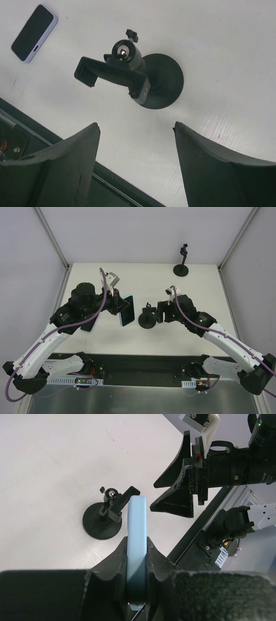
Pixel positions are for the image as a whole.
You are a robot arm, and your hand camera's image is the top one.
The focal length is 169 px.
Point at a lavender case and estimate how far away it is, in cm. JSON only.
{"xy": [34, 33], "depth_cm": 43.0}
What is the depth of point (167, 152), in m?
0.33
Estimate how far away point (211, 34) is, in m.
0.32
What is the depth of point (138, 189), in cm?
34.3
